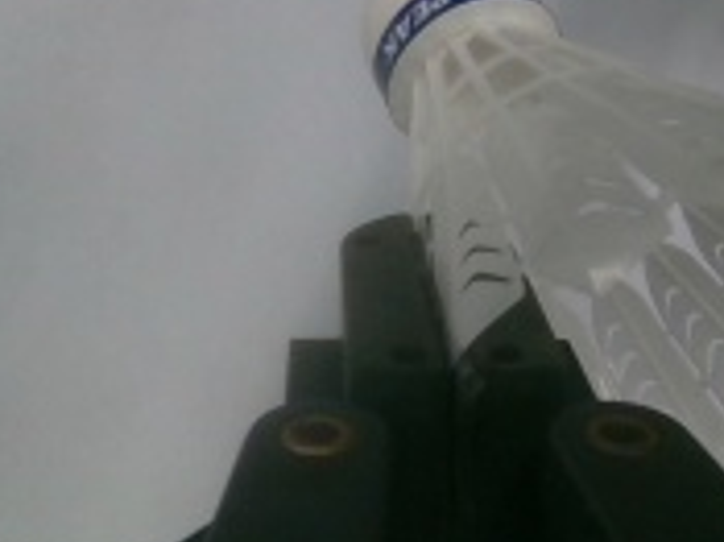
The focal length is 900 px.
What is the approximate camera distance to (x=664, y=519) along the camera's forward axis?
6.3cm

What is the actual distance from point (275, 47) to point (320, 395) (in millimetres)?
167

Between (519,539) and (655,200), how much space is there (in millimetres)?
40

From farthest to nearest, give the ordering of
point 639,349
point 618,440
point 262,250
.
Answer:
point 262,250
point 639,349
point 618,440

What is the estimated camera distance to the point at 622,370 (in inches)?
4.96

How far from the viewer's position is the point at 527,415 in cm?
8.0

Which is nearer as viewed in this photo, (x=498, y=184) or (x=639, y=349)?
(x=498, y=184)

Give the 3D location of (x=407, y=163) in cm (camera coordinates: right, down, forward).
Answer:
(1.2, -2.9, 24.1)

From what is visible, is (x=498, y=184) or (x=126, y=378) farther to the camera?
(x=126, y=378)

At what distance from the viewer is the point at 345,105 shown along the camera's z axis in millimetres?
240

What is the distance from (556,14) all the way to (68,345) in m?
0.17

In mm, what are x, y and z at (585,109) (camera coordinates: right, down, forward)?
(25, -18, 100)

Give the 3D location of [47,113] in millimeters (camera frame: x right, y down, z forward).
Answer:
(-75, -37, 210)

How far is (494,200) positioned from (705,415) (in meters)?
0.05

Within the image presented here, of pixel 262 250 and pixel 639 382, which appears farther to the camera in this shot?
pixel 262 250

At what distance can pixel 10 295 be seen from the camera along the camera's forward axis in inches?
7.65

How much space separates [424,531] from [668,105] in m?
0.05

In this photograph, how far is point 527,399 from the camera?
0.08 m

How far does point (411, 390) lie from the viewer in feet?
0.27

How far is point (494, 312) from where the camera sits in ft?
0.30

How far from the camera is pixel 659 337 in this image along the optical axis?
122 mm

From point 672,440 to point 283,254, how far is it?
0.512 ft

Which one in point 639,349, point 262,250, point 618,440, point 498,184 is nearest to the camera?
point 618,440
